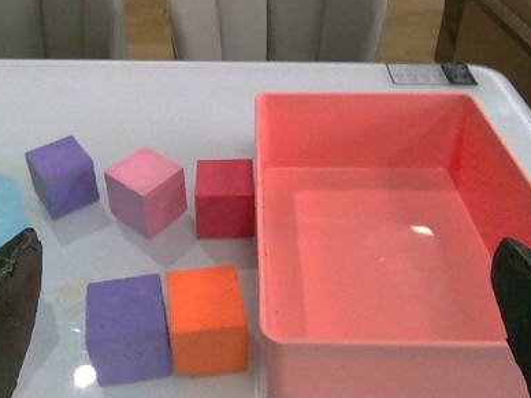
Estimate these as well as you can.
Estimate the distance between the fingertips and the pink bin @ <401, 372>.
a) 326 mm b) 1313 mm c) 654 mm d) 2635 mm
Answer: a)
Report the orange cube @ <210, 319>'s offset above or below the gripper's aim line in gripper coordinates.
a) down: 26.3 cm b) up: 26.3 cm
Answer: a)
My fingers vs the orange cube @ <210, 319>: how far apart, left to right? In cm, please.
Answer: Left: 1.8 cm
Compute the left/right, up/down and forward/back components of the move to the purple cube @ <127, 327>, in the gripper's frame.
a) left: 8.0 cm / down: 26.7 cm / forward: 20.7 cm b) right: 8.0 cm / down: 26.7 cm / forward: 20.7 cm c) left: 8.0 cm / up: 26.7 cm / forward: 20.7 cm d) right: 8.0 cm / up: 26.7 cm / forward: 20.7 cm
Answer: a)
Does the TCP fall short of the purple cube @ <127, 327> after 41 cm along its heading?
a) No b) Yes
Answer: a)
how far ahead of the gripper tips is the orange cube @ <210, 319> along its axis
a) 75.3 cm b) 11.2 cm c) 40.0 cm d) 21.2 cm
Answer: d)
